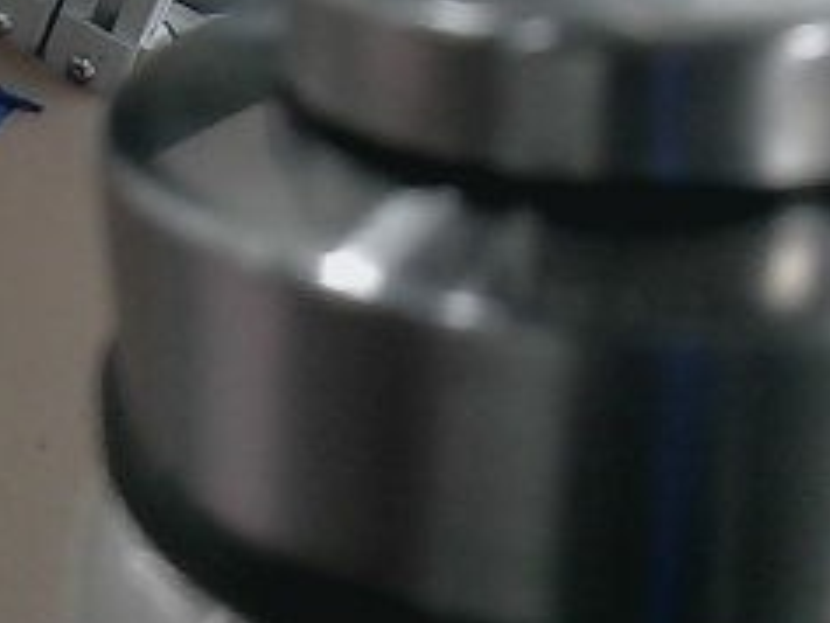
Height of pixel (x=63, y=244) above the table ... 0.000 metres
